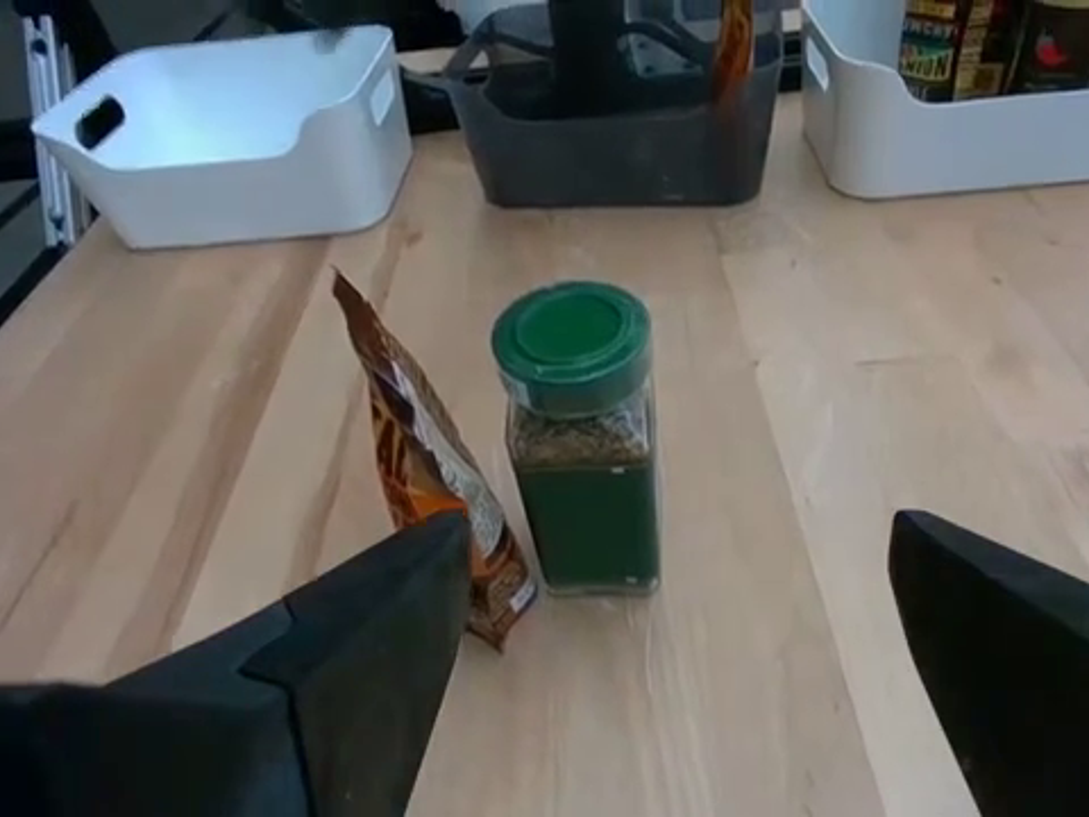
> please estimate depth for the orange-brown packet at (429, 468)
A) 0.135 m
B) 0.096 m
C) 0.069 m
D) 0.190 m
D
> Looking at the green-lidded jar, how wide is it?
A) 0.006 m
B) 0.043 m
C) 0.022 m
D) 0.011 m
B
> Please tell me the depth of the green-lidded jar as seen from the camera.
A) 0.511 m
B) 0.202 m
C) 0.322 m
D) 0.811 m
B
